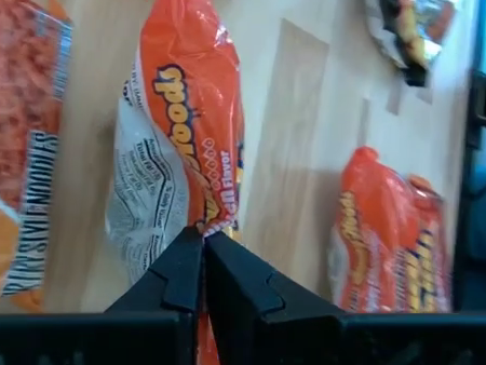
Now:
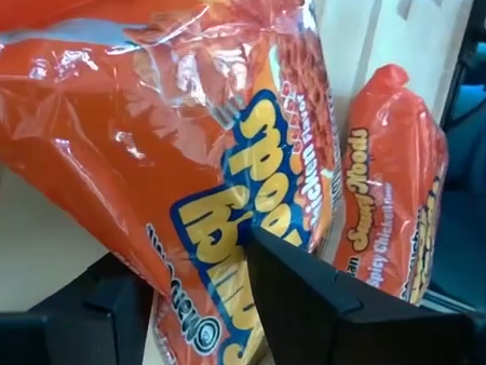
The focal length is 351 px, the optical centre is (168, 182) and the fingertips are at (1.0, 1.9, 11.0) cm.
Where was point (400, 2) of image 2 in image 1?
[388, 104]
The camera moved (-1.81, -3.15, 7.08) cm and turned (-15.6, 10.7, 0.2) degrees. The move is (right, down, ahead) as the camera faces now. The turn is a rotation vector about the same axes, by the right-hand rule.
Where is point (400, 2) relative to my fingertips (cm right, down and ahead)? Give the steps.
In image 1: (388, 104)
Lens distortion: small
Corrected for the turn = (388, 104) rotated by (15.6, -10.7, -0.2) degrees = (321, 7)
Shift in x = 321 − 400 = -79 px
Pixels from centre = 321 − 168 = 153 px
Depth = (focal length × move right − pixels from centre × move ahead) ÷ shift = (351 × (-1.81) − 153 × 7.08) ÷ (-79) = (-635.31 − 1083.24) ÷ (-79) = -1718.55 ÷ (-79) = 21.8 cm
Right of the camera ≈ 14.6 cm
Down from the camera ≈ -11.3 cm
Offset = (right, down, depth) − fingertips = (14.6, -11.3, 21.8) − (1.0, 1.9, 11.0) = (13.6, -13.2, 10.8) cm
Between the fingers? no
